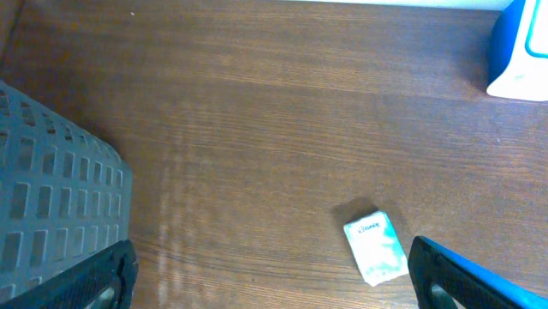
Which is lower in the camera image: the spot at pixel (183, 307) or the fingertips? the spot at pixel (183, 307)
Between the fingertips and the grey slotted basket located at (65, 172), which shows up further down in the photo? the fingertips
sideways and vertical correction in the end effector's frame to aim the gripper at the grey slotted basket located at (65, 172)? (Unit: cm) 19.7 centimetres left, 5.7 centimetres down
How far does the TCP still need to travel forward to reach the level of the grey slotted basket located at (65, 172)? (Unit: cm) about 15.4 centimetres
